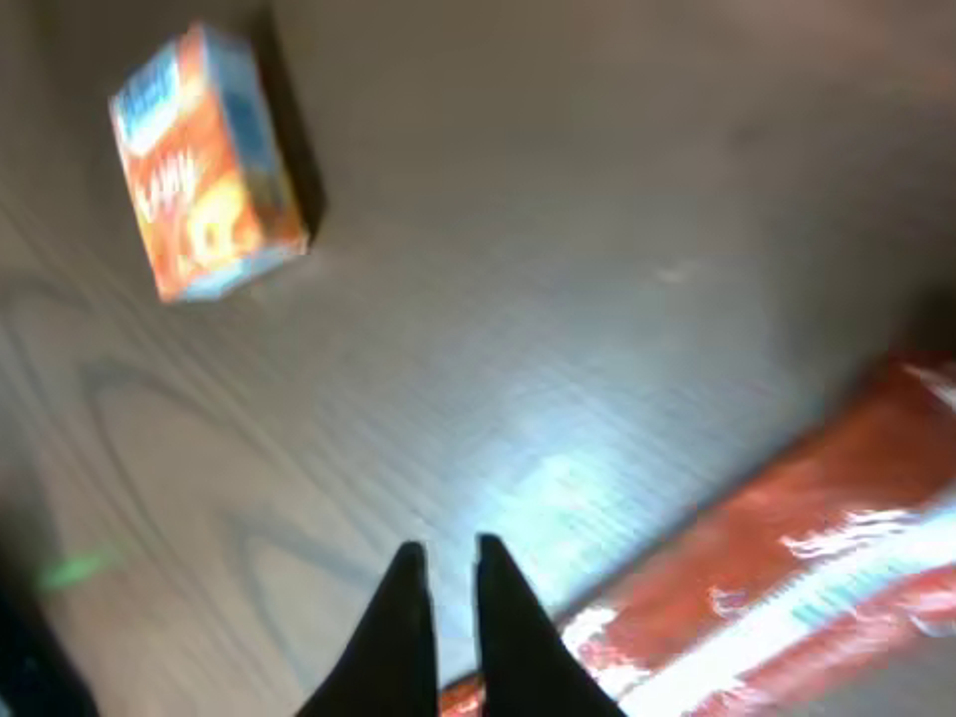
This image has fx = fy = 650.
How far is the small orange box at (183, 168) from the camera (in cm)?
22.5
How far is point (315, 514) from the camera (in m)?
0.234
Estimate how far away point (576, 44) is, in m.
0.166
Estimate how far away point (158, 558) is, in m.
0.291
